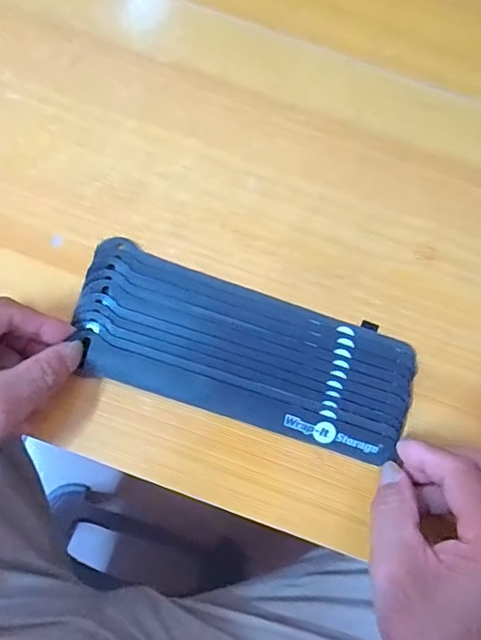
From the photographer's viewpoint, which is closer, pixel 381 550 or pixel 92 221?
pixel 381 550

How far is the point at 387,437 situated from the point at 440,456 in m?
0.039

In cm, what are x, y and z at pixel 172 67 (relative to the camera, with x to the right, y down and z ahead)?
(-4.6, -17.1, 35.0)

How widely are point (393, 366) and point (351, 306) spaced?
0.143 ft

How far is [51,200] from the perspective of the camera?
0.329 metres

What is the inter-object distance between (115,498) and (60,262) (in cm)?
56.7

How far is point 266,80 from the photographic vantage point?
0.346 metres

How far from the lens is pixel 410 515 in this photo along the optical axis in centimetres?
26.0

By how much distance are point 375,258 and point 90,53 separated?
0.781 ft

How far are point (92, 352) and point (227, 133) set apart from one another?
0.550 ft

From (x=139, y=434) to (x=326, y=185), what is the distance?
198 mm

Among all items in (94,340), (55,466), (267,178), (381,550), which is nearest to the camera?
(381,550)

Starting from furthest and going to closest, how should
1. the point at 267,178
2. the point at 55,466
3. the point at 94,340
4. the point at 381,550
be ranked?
1. the point at 55,466
2. the point at 267,178
3. the point at 94,340
4. the point at 381,550

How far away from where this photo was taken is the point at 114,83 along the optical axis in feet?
1.149

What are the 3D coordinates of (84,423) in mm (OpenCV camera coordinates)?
(-91, 60, 302)

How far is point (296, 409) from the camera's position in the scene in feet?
0.995

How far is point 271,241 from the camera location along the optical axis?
32.8 cm

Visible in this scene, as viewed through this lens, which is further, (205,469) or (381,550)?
(205,469)

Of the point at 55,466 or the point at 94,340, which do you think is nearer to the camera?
the point at 94,340

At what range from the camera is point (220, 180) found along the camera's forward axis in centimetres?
33.6

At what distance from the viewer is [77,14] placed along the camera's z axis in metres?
0.357

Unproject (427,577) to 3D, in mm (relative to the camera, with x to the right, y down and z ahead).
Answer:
(85, 118, 235)

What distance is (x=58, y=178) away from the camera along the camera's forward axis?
1.086 ft
